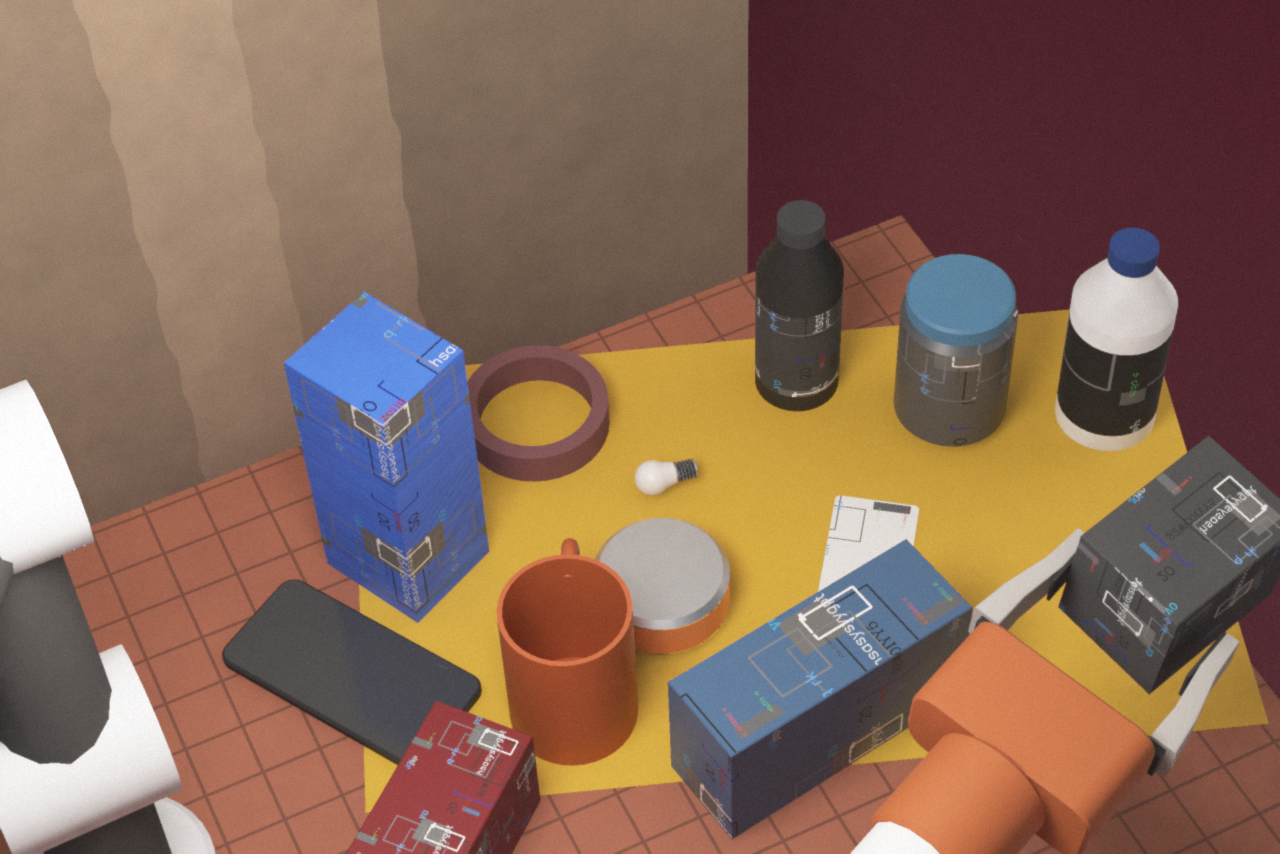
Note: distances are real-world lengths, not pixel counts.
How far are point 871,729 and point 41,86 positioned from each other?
27.77 inches

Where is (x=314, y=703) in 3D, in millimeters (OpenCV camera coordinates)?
(-197, 168, 1507)

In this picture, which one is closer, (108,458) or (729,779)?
(729,779)

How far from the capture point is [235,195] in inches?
71.63

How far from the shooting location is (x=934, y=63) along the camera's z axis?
125.52 inches

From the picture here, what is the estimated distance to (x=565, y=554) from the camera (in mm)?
1450

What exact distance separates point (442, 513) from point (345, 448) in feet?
0.282

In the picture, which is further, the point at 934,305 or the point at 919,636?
the point at 934,305

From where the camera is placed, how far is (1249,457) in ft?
9.079

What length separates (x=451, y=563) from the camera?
1549 millimetres

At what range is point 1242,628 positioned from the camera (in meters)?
2.623

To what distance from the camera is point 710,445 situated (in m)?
1.635

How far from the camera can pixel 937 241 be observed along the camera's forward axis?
2.990m

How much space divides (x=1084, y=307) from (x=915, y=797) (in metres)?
0.424

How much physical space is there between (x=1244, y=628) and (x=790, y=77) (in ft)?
3.186

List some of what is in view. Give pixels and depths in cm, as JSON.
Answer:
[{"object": "box", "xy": [812, 687], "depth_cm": 140.4}, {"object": "jar", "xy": [955, 350], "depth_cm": 155.1}]

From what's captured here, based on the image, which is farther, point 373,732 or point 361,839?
point 373,732

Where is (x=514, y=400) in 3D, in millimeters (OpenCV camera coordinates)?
(-84, -18, 1664)
